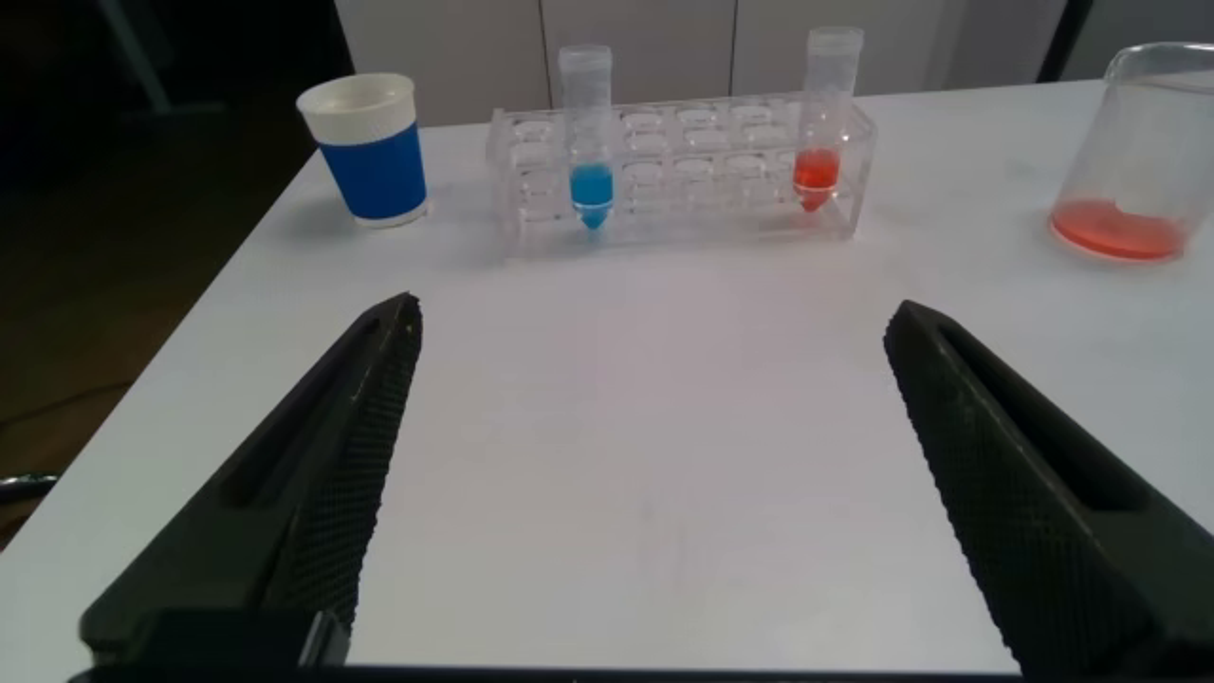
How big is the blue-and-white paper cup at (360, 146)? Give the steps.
Physical size ≈ 10.6 cm
Opposite edges: (352, 77), (371, 224)
Size in pixels = √((371 - 352)² + (224 - 77)²) = 148 px
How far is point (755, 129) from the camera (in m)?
0.39
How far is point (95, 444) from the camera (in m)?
0.31
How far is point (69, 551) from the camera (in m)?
0.26
